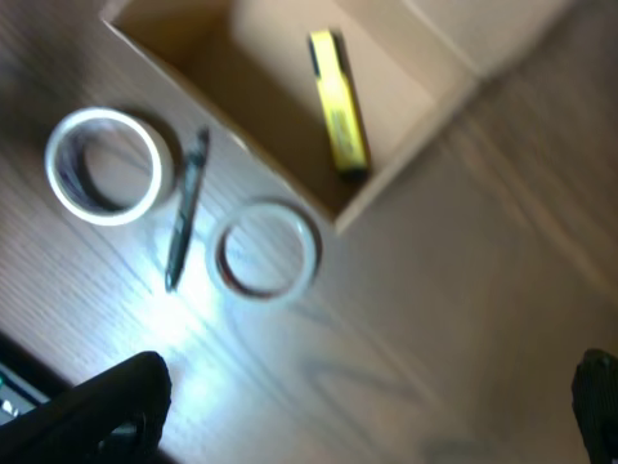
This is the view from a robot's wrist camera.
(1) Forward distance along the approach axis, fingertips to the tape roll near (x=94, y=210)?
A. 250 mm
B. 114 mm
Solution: A
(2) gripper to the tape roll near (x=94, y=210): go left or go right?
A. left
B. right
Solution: A
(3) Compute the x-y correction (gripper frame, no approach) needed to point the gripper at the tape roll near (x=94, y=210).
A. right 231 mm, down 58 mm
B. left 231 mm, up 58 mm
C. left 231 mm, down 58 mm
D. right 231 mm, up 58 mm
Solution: C
